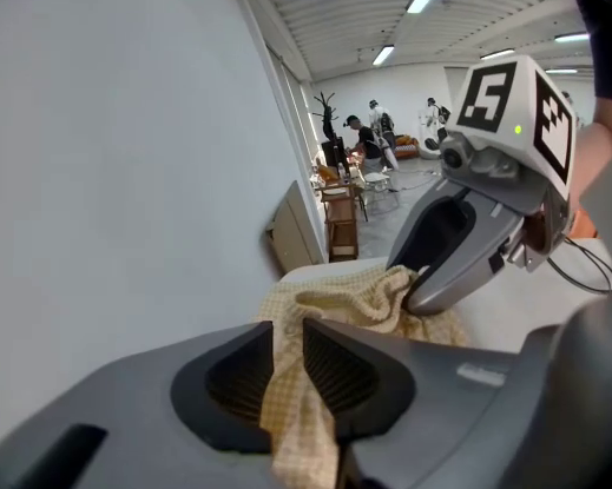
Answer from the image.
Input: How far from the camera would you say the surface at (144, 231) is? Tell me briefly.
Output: About 0.200 meters.
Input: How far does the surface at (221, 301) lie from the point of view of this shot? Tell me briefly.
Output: 0.344 meters or so.
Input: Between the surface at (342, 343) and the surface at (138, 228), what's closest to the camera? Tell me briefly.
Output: The surface at (342, 343) is closest.
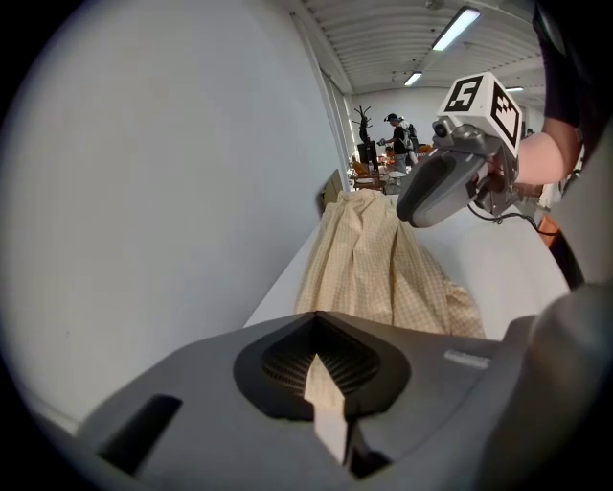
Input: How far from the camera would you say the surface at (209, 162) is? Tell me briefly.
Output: About 0.256 meters.
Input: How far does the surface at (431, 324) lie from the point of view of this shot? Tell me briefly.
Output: 0.141 meters or so.
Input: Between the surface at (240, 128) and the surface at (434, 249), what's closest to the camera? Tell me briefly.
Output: The surface at (434, 249) is closest.
